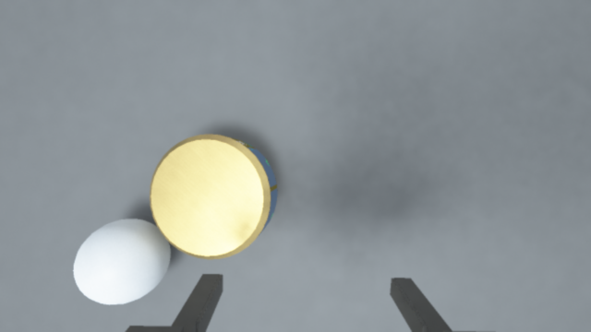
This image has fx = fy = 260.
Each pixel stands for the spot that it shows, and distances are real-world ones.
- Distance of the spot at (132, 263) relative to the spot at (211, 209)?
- 2.3 inches.
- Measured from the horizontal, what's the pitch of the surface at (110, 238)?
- 49 degrees.
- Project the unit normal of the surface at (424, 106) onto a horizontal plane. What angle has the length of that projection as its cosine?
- 90 degrees.
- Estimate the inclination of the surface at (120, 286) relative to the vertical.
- 54 degrees.
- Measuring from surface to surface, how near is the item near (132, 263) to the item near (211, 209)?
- 0.3 inches.
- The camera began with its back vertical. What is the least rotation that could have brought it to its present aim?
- 84 degrees.
